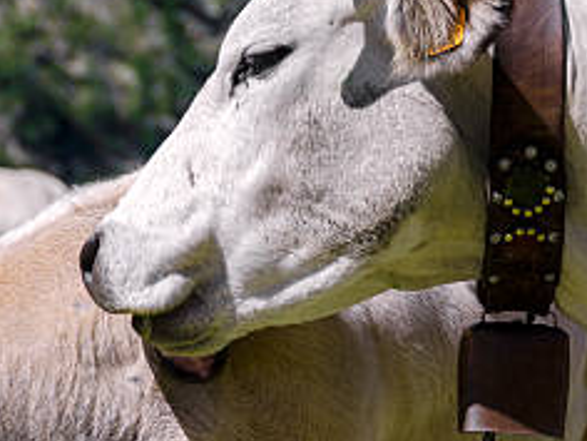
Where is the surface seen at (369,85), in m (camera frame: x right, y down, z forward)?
(0.14, -0.24, 3.45)

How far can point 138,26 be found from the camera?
122ft

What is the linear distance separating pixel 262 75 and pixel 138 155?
3270cm

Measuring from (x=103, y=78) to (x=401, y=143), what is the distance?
108 feet

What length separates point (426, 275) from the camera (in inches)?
143

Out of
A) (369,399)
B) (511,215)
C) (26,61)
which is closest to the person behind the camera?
(511,215)

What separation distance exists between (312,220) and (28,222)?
2.05 metres

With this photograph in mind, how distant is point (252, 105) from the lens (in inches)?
140

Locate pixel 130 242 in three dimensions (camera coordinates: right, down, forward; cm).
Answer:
(-31, 4, 365)

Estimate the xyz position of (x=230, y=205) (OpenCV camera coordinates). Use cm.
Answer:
(-12, -3, 355)

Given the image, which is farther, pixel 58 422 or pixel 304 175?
pixel 58 422

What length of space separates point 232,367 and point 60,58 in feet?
104

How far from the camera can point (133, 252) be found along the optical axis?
3644 mm

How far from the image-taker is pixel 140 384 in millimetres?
4745

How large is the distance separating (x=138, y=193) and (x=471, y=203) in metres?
0.65

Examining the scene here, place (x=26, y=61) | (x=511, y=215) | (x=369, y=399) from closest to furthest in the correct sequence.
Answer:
(x=511, y=215) → (x=369, y=399) → (x=26, y=61)

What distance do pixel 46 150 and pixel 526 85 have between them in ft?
107

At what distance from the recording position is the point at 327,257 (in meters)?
3.52

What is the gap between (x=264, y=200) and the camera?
3529 mm

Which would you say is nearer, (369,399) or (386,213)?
(386,213)

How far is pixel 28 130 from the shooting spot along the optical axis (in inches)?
1398

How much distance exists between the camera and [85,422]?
4783 millimetres

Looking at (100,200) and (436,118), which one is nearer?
(436,118)
